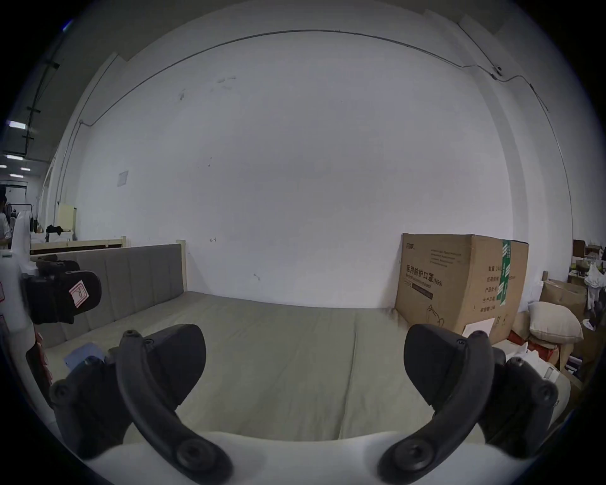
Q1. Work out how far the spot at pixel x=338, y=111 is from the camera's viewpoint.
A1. 104.3 centimetres

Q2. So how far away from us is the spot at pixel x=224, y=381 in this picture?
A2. 40.3 centimetres

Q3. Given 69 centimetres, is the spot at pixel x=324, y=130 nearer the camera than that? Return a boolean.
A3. false

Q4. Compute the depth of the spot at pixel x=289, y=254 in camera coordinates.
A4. 111.2 centimetres

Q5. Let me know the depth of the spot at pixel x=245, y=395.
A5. 36.3 centimetres

